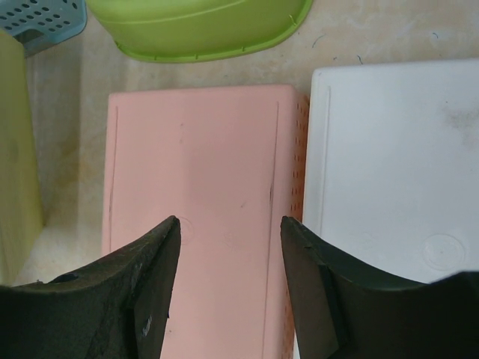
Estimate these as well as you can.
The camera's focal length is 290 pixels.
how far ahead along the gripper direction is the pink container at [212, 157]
4.0 inches
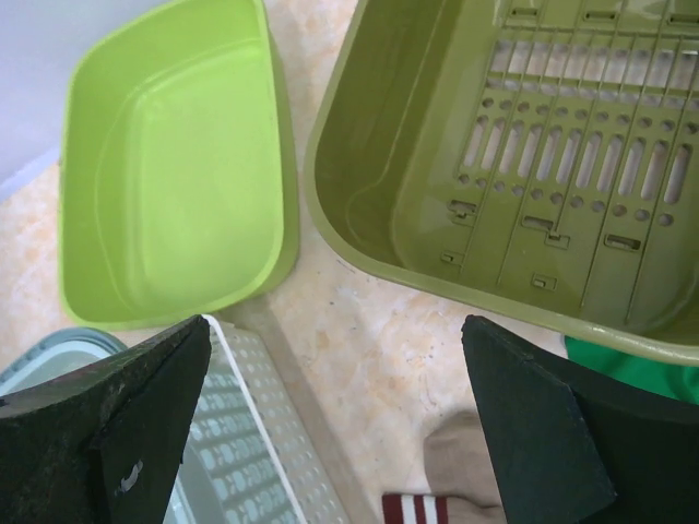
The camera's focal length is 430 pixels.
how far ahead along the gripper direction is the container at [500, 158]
9.3 inches
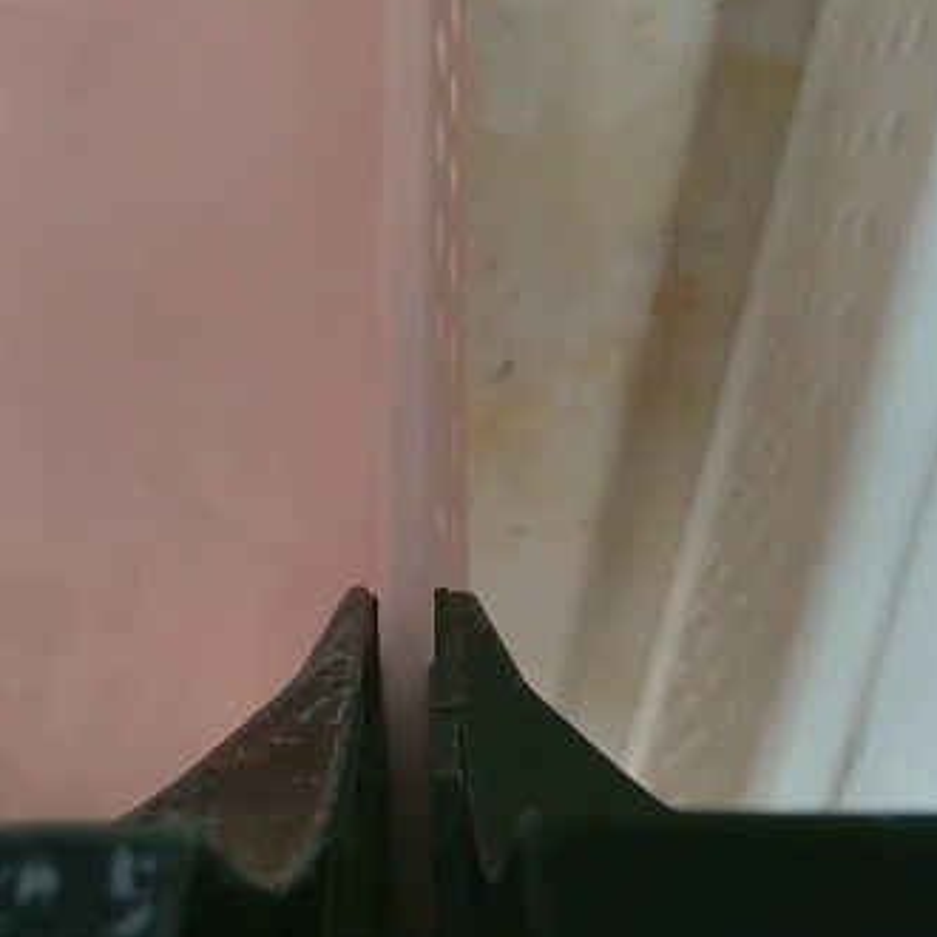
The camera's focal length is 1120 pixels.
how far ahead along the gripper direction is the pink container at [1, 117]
4.9 inches
